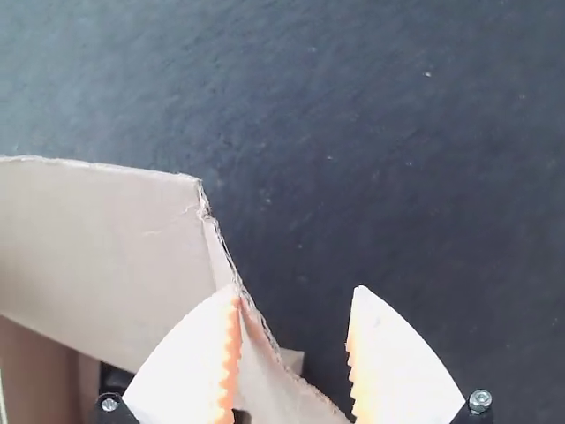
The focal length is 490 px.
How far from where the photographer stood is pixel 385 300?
275 mm

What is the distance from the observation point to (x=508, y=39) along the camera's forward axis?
25.3 cm

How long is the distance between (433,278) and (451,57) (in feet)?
0.43

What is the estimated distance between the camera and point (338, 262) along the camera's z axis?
0.28 metres

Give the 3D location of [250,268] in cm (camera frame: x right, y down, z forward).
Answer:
(-2.3, 2.7, 29.3)

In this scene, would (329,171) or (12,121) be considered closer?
(329,171)

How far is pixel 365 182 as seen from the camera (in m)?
0.28

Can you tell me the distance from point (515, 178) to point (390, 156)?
3.02 inches

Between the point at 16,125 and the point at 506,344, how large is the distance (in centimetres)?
40.0

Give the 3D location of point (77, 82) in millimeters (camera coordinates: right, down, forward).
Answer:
(-161, -106, 323)

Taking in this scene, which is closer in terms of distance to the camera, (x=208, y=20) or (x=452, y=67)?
(x=452, y=67)

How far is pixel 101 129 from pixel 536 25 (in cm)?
30.6

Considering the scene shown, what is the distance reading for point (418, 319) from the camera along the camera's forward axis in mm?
270

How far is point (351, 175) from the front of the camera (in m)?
0.28

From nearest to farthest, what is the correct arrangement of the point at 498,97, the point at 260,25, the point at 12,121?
the point at 498,97 → the point at 260,25 → the point at 12,121

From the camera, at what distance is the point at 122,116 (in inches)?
12.30

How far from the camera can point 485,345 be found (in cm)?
26.0

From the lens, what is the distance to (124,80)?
312mm

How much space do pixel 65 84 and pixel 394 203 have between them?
0.844 feet

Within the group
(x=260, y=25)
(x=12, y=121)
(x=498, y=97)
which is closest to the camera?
(x=498, y=97)

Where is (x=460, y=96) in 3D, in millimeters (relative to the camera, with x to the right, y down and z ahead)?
(101, -74, 262)

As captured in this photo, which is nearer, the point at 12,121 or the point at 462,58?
the point at 462,58

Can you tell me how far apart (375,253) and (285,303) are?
6.1 centimetres
